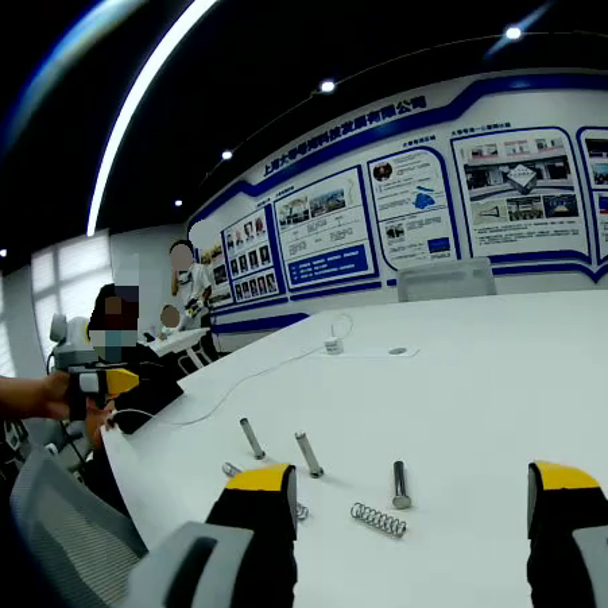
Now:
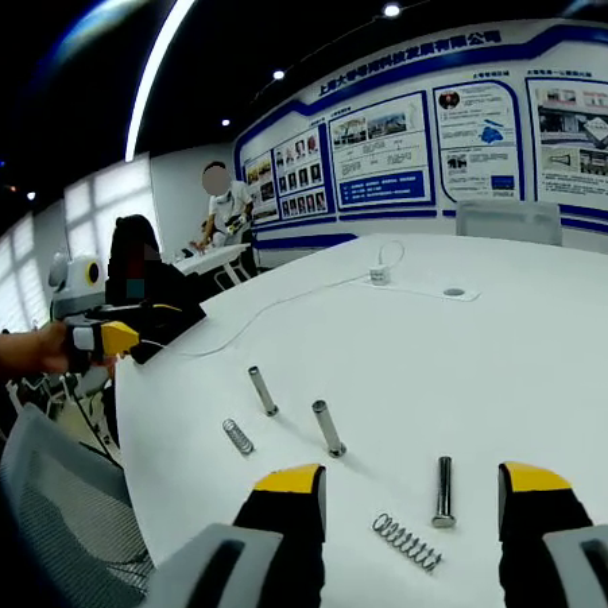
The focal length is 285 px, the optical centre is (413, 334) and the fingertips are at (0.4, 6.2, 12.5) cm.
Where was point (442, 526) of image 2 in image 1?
[402, 507]
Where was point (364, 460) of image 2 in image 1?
[340, 476]
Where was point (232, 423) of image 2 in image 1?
[230, 466]
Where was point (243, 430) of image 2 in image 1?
[238, 472]
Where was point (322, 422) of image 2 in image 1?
[304, 448]
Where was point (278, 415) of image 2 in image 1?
[266, 458]
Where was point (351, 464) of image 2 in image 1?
[329, 480]
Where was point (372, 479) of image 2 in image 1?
[346, 488]
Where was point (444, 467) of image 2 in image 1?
[398, 468]
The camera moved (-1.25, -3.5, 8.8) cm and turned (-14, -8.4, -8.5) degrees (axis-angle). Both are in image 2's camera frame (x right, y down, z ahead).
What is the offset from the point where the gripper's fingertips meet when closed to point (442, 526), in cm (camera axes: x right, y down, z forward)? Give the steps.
Match in image 1: (402, 507)
Lens distortion: large, but it mostly cancels out here
With the camera's turn undone = (402, 507) rotated by (14, 8.4, 8.5) degrees = (425, 422)
Disparity in y = 422 - 526 = -104 px
Pixels from centre = 422 - 334 = 88 px
Depth = (focal length * move down - pixels from centre * move ahead) / disparity = (285 * (-3.5) - 88 * 8.8) / (-104) = (-997.5 - 774.4) / (-104) = -1771.9 / (-104) = 17.0 cm
Right of the camera: about 2.1 cm
Down from the camera: about 13.8 cm
Offset = (right, down, depth) - fingertips = (2.1, 13.8, 17.0) - (0.4, 6.2, 12.5) = (1.7, 7.6, 4.5) cm
Between the fingers? no
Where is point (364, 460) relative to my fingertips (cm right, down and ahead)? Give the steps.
Match in image 1: (340, 476)
Lens distortion: too large to triangulate
Depth: about 22.3 cm
Right of the camera: about -4.1 cm
Down from the camera: about 10.7 cm
Offset = (right, down, depth) - fingertips = (-4.1, 10.7, 22.3) - (0.4, 6.2, 12.5) = (-4.5, 4.5, 9.8) cm
Between the fingers? no
